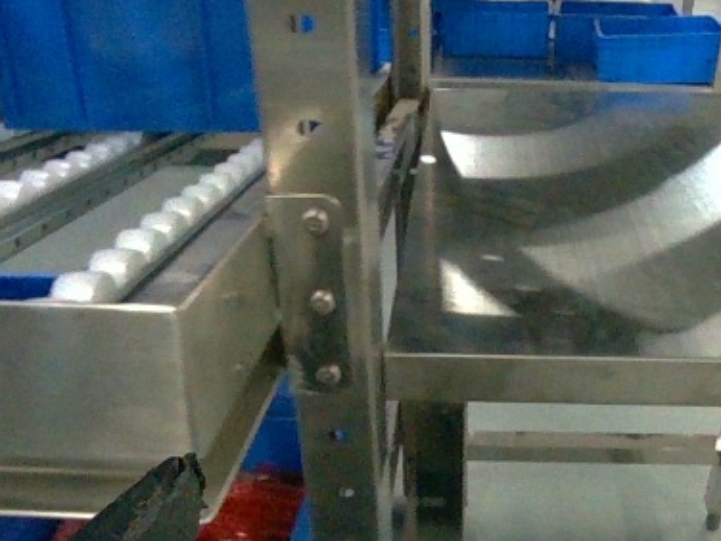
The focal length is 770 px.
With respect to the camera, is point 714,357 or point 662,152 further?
point 662,152

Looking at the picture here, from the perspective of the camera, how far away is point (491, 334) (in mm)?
507

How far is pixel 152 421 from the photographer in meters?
0.300

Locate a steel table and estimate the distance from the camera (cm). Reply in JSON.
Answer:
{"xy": [672, 229], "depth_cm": 64.1}

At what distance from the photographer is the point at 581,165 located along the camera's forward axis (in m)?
0.783

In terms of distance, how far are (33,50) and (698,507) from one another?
1.278m

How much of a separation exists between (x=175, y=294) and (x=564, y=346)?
0.281m

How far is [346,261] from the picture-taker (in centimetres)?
41.4

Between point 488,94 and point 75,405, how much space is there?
0.806 meters

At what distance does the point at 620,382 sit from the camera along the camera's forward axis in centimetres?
48.1

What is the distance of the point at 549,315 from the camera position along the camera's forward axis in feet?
1.721

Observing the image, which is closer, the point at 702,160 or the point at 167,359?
the point at 167,359

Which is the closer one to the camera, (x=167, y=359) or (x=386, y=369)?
(x=167, y=359)

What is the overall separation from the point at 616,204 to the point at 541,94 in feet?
1.107

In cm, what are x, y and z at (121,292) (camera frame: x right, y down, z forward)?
(-12.2, 1.2, 41.0)

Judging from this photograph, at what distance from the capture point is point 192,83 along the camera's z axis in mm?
759

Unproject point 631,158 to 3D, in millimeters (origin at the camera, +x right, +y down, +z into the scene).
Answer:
(286, -119, 794)

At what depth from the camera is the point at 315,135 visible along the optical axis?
14.98 inches
